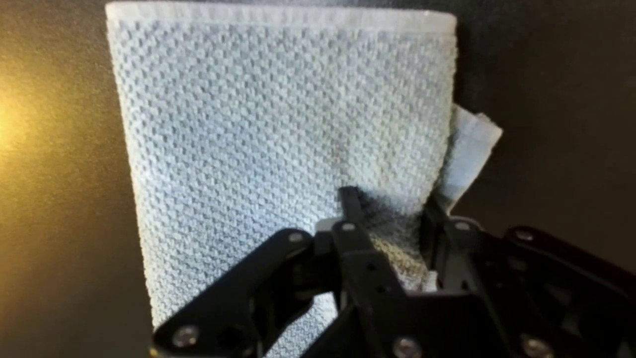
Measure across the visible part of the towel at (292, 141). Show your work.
True size ≈ 13.7 cm
Edges: (130, 165), (450, 119)
Apparent size = √((450 - 130)² + (165 - 119)²) = 323 px
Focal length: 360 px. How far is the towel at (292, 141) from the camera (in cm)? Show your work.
Distance from the camera = focal length · true size / apparent size = 360 · 13.7 / 323 = 15.3 cm
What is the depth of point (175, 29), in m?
0.140
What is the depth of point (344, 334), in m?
0.083
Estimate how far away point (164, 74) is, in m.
0.145
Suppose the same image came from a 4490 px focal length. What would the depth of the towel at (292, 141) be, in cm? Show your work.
Distance from the camera = focal length · true size / apparent size = 4490 · 13.7 / 323 = 190.4 cm
